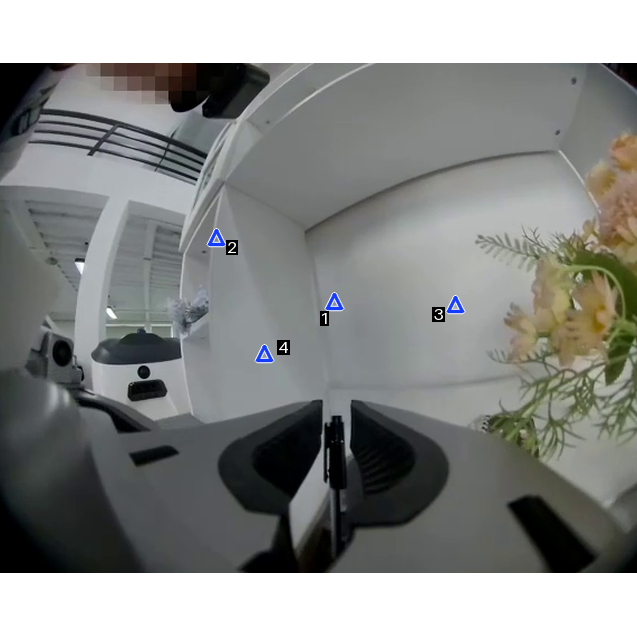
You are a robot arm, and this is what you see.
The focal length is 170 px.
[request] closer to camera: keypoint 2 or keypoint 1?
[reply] Keypoint 2.
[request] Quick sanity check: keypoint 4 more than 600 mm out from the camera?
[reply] No.
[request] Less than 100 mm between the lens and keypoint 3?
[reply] No.
